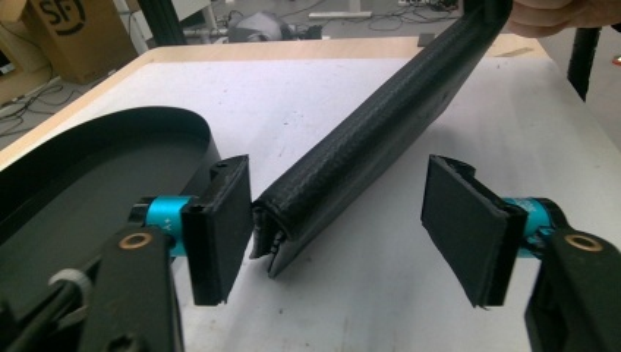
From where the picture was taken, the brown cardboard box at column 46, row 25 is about 71.8 inches away.
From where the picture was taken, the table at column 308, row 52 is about 17.2 inches away.
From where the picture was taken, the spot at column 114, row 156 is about 11.3 inches away.
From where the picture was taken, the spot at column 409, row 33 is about 79.5 inches away.
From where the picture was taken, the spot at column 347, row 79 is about 13.3 inches away.
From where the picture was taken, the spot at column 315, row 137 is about 10.6 inches away.
